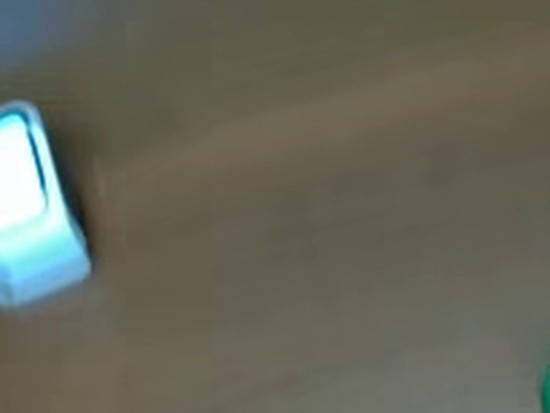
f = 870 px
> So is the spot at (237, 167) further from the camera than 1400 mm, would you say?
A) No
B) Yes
A
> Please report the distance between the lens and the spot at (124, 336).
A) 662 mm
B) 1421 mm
A
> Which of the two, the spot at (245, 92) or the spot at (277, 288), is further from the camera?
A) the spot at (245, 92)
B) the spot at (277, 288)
A
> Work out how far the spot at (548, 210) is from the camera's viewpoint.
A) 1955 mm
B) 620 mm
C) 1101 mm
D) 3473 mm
B
